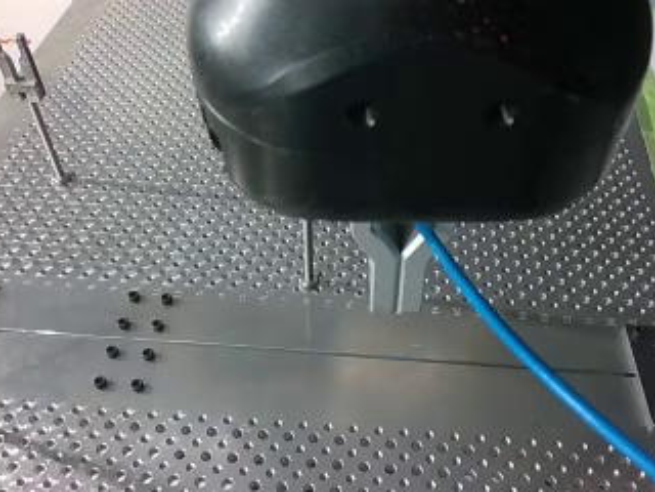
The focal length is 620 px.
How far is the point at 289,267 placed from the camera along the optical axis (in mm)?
606

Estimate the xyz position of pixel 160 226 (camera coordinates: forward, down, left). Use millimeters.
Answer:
(643, -20, 170)

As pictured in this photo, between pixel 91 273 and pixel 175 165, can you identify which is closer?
pixel 91 273

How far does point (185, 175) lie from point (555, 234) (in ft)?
1.323

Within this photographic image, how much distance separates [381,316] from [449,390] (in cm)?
9.3

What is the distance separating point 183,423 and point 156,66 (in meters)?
0.533

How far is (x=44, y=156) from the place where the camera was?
0.716m

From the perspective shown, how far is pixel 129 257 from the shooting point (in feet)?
2.016

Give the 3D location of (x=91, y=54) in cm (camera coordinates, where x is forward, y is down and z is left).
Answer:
(86.6, -25.9, 32.0)

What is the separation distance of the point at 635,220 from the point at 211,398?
0.470 m

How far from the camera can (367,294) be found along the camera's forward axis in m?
0.582

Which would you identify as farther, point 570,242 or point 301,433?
point 570,242

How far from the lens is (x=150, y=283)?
591 mm

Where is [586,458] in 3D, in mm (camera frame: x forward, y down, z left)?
(471, 164, -200)

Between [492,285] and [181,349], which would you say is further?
[492,285]

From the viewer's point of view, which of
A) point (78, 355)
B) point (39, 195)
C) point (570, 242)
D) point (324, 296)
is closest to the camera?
point (78, 355)

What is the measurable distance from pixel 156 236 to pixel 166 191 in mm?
66

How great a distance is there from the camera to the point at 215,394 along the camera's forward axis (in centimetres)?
51.0

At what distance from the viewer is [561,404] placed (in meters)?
0.504

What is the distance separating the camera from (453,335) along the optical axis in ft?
1.808

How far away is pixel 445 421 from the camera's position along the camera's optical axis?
49.3cm

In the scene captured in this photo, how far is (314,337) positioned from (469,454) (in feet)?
0.537

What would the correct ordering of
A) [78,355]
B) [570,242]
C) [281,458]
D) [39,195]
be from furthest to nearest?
[39,195]
[570,242]
[78,355]
[281,458]
